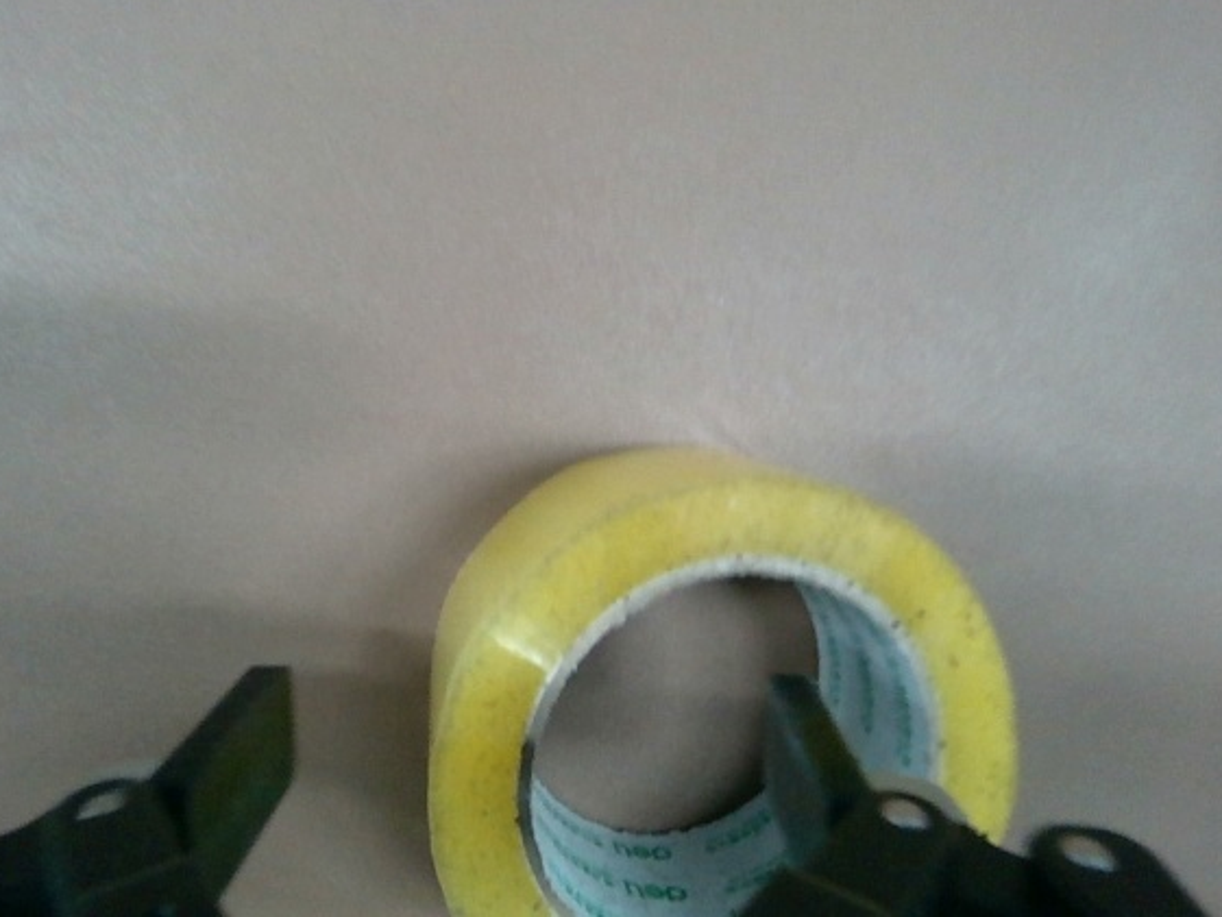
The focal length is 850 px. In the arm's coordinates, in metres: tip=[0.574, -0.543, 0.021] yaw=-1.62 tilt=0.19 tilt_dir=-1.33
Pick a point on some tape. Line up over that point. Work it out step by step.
Tape: at (534, 624)
Going straight down, the gripper lands at: (531, 722)
Offset right in the picture ≈ -0.002 m
Offset up in the picture ≈ 0.029 m
Picture right, in the arm's axes = (cos(yaw), sin(yaw)) = (cos(-1.62), sin(-1.62)) = (-0.049, -0.999)
Picture up, in the arm's axes = (-sin(yaw), cos(yaw)) = (0.999, -0.049)
Move = offset right × picture right + offset up × picture up = -0.002 × (-0.049, -0.999) + 0.029 × (0.999, -0.049) = (0.029, 0.001) m
Goal = tip + move = (0.574, -0.543) + (0.029, 0.001) = (0.603, -0.542) m
Distance to move = √(0.029² + 0.001²) = 0.029 m
Lined up already (within 0.02 m)? 0.029 ≥ 0.02, so no
